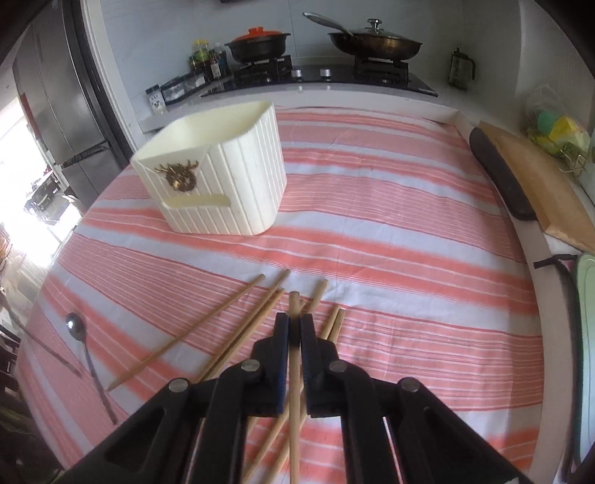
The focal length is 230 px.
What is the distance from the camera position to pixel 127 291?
0.243 meters

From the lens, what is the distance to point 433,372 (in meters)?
0.155

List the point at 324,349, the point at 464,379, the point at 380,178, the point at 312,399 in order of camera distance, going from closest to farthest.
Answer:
1. the point at 312,399
2. the point at 324,349
3. the point at 464,379
4. the point at 380,178

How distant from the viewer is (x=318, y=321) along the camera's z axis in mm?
203

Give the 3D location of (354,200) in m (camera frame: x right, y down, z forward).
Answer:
(0.073, -0.053, 0.289)

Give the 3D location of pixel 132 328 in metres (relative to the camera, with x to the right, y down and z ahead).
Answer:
(-0.194, 0.098, 0.210)

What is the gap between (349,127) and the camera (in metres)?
0.445

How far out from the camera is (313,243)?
0.257m

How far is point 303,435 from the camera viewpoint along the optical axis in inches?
5.49

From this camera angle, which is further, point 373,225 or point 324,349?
point 373,225

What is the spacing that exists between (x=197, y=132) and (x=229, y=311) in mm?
252

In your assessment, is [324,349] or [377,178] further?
[377,178]

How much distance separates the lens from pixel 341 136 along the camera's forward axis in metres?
0.418

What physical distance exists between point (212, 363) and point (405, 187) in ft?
1.059

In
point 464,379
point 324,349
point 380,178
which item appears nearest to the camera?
point 324,349

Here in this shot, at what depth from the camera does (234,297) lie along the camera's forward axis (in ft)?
0.735

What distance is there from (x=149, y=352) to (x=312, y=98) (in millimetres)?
615

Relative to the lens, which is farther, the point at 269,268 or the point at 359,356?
the point at 269,268

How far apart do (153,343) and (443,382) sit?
0.289 m

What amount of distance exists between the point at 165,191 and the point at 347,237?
21.6 cm

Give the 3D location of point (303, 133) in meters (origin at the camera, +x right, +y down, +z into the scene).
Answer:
(0.014, -0.221, 0.441)

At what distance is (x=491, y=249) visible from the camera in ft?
0.738

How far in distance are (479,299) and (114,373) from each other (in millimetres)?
418
